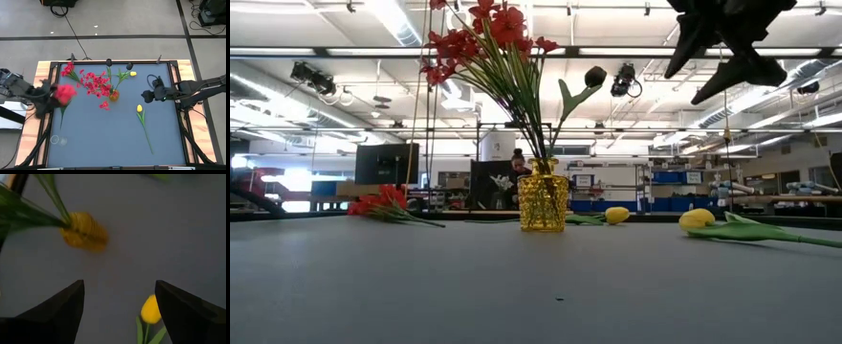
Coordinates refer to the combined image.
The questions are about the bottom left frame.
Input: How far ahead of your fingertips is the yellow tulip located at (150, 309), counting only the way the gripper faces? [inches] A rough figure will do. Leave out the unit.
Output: 4
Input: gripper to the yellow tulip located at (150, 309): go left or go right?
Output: right
